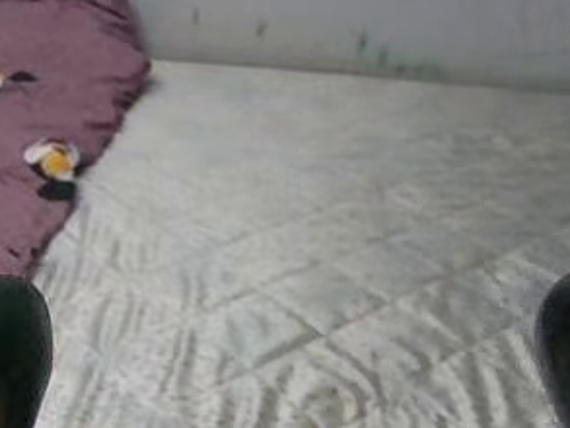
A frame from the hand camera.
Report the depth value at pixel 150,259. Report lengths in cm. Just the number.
85.5
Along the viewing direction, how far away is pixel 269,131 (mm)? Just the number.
1177
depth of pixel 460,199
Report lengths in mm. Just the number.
1032
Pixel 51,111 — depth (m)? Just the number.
1.101
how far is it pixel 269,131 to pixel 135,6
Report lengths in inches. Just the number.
16.4
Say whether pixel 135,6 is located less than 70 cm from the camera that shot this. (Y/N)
N
